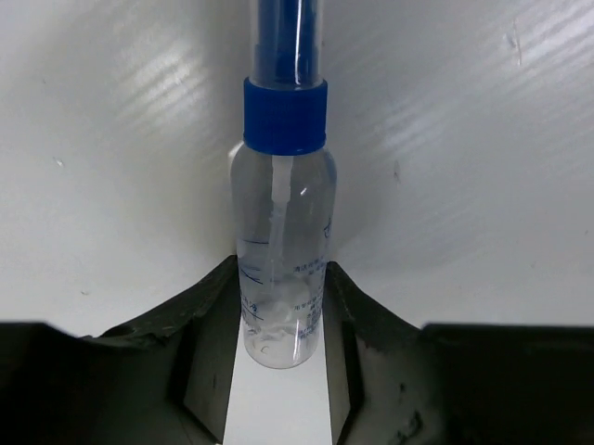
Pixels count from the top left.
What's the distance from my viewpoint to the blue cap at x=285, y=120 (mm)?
The camera is 99 mm from the blue cap at x=285, y=120.
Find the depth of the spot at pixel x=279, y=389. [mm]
213 mm or so.
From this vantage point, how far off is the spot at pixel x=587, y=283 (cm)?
16.7 cm.
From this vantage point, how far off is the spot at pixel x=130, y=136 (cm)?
Around 11.8 cm.
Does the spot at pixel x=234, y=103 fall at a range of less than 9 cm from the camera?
no
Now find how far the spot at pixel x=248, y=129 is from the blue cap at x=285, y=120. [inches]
~0.5 in
